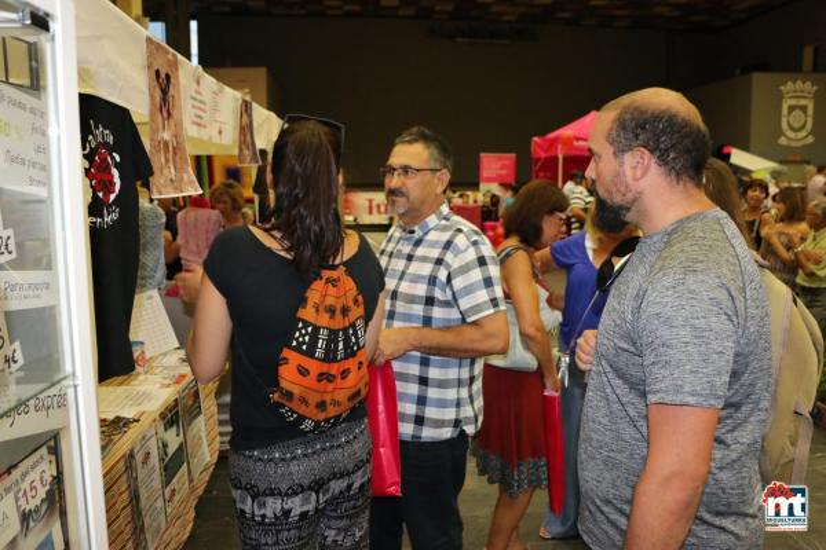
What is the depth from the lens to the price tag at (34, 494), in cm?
93.3
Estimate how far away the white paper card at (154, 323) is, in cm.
232.0
